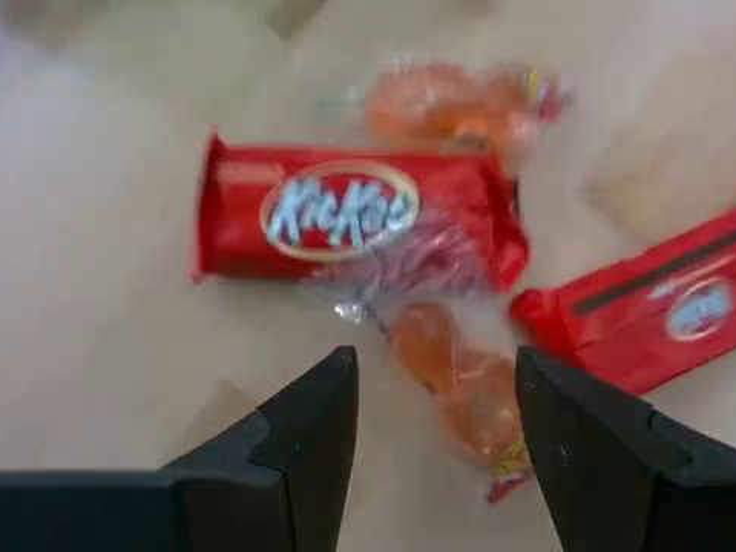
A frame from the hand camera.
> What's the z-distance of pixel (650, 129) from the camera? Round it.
approximately 5 inches
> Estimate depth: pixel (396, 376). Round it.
approximately 5 inches
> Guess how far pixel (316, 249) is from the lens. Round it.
approximately 5 inches
